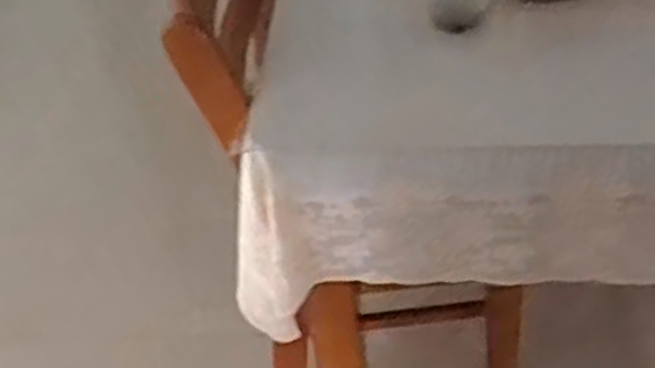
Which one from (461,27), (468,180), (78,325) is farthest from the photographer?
(78,325)

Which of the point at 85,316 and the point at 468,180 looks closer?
the point at 468,180

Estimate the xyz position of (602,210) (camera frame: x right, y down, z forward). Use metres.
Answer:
(0.350, 0.034, 1.045)

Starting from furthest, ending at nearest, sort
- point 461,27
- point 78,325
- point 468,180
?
point 78,325
point 461,27
point 468,180

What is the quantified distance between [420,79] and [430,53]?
0.038 m

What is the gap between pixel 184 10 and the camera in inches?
40.74

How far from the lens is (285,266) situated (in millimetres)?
1073

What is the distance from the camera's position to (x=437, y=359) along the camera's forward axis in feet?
4.851

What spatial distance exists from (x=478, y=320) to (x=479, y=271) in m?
0.332

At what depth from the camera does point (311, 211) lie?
41.27 inches

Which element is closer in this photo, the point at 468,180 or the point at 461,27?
the point at 468,180

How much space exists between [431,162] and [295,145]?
168 millimetres

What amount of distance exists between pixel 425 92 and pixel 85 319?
104.7cm

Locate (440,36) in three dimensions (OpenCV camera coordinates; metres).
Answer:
(0.159, -0.206, 1.174)

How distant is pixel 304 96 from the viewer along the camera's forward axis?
1.034 m

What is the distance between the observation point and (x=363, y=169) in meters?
1.033

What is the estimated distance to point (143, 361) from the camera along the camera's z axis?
169.5cm

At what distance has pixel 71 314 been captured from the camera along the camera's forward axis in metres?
1.924

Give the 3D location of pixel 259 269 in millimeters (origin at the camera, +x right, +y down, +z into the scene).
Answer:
(-86, 112, 1106)

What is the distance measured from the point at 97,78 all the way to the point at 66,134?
0.856 feet

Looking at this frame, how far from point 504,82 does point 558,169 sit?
0.633ft

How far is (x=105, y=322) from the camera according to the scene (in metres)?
1.830

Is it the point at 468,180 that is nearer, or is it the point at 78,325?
the point at 468,180
